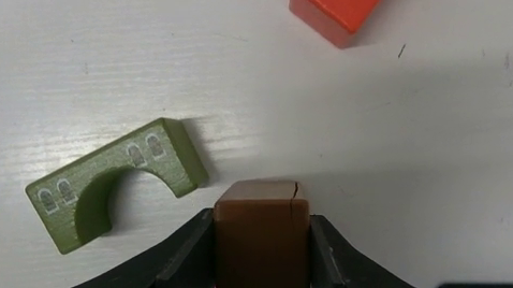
how far to the brown block at <260, 215> from the fingertips
Reply in plain English. Answer: I'd put it at 0.9 inches.
The gripper must shift which way to line up with the olive green arch block at <69, 199>, left or right? Reply in plain English. Answer: Left for the olive green arch block at <69, 199>.
How far is it, along the gripper's heading, from the fingertips to the olive green arch block at <69, 199>? Reply in plain English. Answer: About 0.4 inches along the axis.
